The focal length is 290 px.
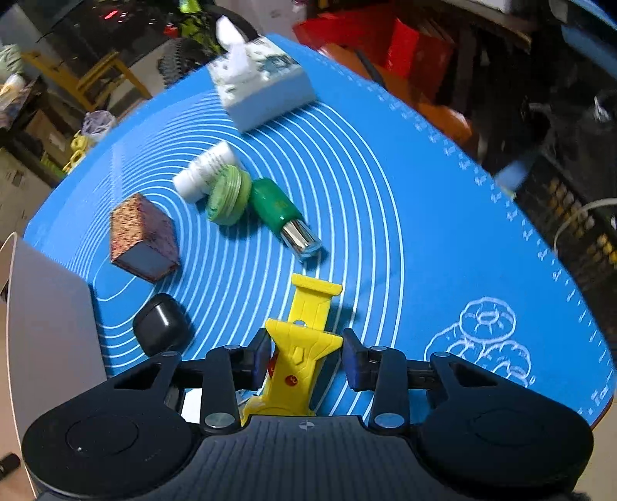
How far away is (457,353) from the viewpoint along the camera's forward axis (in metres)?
0.161

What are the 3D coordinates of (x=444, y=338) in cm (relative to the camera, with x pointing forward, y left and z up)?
(16.7, -8.8, -4.3)

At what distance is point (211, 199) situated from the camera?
0.740 feet

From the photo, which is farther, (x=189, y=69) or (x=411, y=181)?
(x=189, y=69)

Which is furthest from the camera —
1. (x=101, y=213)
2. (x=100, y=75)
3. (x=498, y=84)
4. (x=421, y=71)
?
(x=100, y=75)

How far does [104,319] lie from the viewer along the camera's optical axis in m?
0.243

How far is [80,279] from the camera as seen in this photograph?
244 millimetres

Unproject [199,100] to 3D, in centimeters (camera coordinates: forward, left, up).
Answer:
(34.7, 15.9, 25.1)

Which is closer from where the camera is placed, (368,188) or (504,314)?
(504,314)

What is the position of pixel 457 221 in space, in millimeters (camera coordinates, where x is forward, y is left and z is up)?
(192, -112, 37)

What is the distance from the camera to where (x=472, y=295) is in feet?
0.561

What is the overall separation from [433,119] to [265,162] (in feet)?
1.630

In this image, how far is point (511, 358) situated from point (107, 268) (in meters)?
0.384

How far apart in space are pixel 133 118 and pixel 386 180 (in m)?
0.464

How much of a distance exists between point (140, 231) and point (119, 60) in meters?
1.797

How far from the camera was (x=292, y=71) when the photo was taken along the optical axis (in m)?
0.235

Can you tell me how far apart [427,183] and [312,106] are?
6.08 inches

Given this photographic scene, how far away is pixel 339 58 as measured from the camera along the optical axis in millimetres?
481

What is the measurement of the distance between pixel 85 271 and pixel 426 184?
15.11 inches

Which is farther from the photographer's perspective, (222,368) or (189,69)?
(189,69)

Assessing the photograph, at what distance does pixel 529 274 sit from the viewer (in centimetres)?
16.3

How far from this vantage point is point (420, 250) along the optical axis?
19.1 cm

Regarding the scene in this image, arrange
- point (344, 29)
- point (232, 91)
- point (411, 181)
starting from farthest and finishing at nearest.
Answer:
point (344, 29) → point (232, 91) → point (411, 181)
